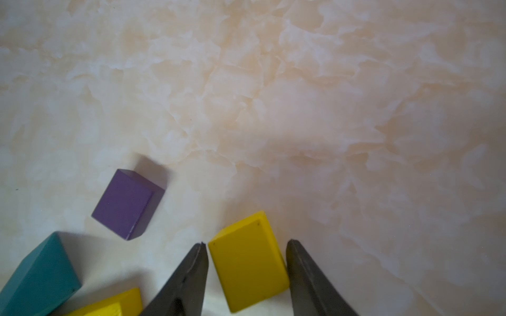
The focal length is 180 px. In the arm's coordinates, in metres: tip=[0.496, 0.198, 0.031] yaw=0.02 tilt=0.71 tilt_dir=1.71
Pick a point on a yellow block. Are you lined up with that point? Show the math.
Yellow block: pixel (246, 256)
Where the gripper would land if lowered straight down: (247, 252)
Error right in the picture ≈ 0.001 m
Error up in the picture ≈ 0.002 m
Picture right, in the arm's axes = (cos(yaw), sin(yaw)) = (cos(0.02), sin(0.02)) = (1.000, 0.020)
Picture up, in the arm's axes = (-sin(yaw), cos(yaw)) = (-0.020, 1.000)
Move = error right * picture right + error up * picture up = 0.001 * (1.000, 0.020) + 0.002 * (-0.020, 1.000) = (0.001, 0.002) m
New position = tip + move = (0.496, 0.198) + (0.001, 0.002) = (0.497, 0.200) m
Distance to move = sqrt(0.001^2 + 0.002^2) = 0.002 m
Lined up (within 0.02 m)? 0.002 < 0.02, so yes
